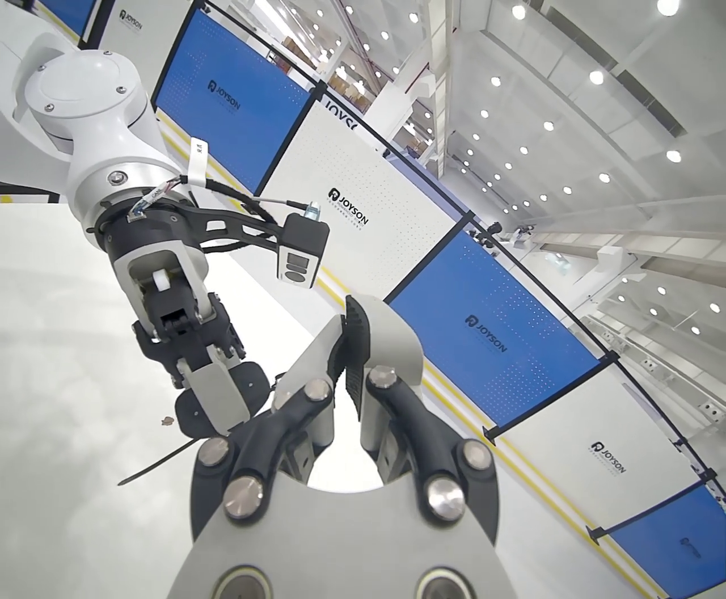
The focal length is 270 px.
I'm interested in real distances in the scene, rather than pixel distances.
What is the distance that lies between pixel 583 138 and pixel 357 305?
6.18 metres

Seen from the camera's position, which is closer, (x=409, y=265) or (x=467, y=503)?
(x=467, y=503)

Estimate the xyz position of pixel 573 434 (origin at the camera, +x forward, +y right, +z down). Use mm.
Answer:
(2153, 1842, 1079)

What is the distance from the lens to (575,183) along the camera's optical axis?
4.97 meters

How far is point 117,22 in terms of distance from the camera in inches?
86.10

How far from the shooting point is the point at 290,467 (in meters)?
0.07

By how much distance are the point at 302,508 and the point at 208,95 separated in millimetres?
2912

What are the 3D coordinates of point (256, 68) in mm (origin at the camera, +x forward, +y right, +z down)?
(1933, -683, -1725)

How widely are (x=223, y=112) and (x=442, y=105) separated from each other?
16.709 feet

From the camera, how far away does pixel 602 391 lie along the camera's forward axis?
200.4 centimetres

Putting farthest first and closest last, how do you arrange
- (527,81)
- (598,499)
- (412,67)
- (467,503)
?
(412,67) → (527,81) → (598,499) → (467,503)

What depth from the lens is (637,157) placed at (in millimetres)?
3733

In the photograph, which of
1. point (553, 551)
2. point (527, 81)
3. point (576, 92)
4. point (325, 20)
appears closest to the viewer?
point (553, 551)

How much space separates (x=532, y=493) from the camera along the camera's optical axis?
2212 mm

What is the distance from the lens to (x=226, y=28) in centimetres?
188.6

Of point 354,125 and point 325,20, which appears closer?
point 354,125

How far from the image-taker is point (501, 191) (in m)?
6.55

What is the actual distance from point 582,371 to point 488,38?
16.740ft

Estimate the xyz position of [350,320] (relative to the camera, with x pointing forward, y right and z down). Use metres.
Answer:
(0.116, 0.000, 0.009)

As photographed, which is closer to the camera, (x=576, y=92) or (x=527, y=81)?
(x=576, y=92)

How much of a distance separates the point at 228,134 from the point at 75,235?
222.9 centimetres

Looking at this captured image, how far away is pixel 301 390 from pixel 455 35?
6.49 meters

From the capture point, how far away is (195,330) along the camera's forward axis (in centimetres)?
15.6
